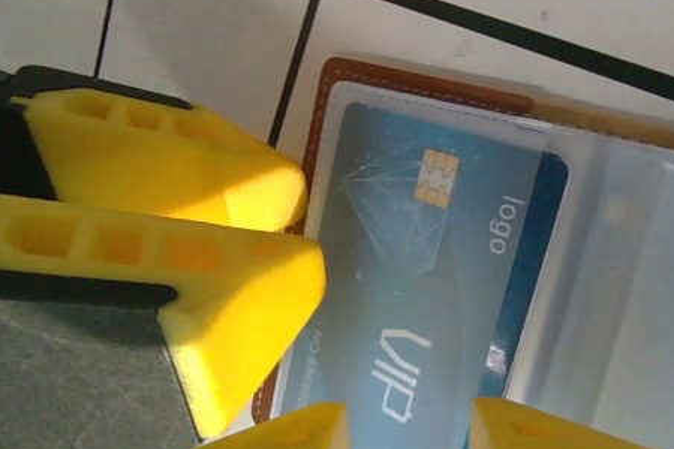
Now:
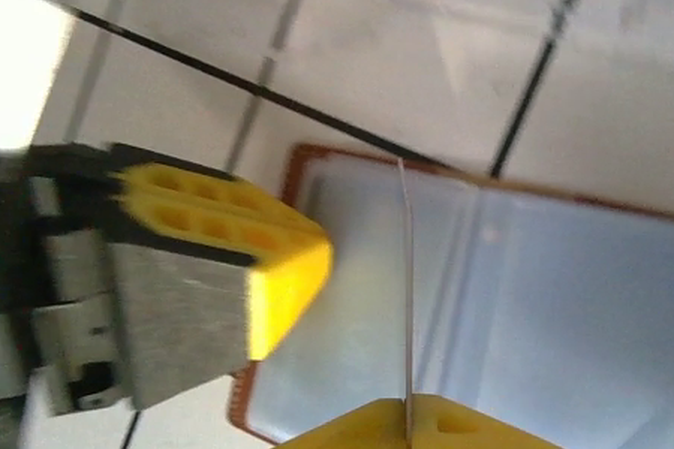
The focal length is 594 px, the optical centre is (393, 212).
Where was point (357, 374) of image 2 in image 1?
hidden
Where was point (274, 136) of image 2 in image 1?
[349, 38]
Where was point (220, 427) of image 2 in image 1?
hidden
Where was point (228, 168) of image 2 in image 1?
[287, 89]
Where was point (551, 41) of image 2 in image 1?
out of view
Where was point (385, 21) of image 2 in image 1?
out of view
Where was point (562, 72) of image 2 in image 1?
out of view
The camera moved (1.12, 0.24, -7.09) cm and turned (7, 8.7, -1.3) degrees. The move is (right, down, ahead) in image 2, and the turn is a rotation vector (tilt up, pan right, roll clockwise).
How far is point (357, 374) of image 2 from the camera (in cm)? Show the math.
Match in image 1: hidden, so can't triangulate
Estimated depth ~ 18.5 cm
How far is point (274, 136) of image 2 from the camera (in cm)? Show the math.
Match in image 1: (349, 38)
Lens distortion: small
With the camera's turn undone = (349, 38) rotated by (-7, -8.7, 1.3) degrees = (262, 110)
Disparity in y = 110 - 136 = -26 px
Pixels from centre = 110 - 212 = -102 px
Depth = (focal length * move down - pixels from centre * move ahead) / disparity = (594 * 0.24 - (-102) * (-7.09)) / (-26) = (142.56 - 723.18) / (-26) = -580.62 / (-26) = 22.3 cm
